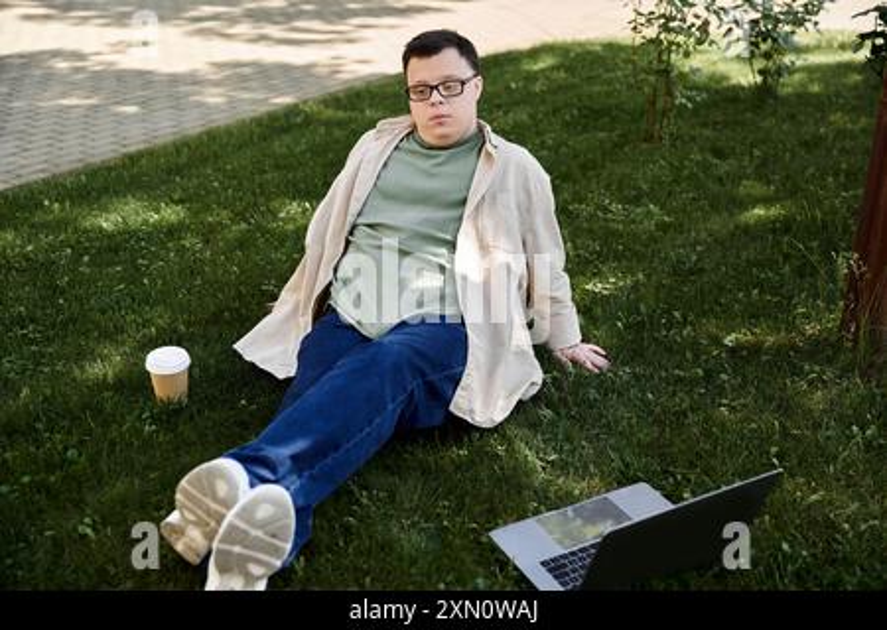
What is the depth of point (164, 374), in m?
3.649
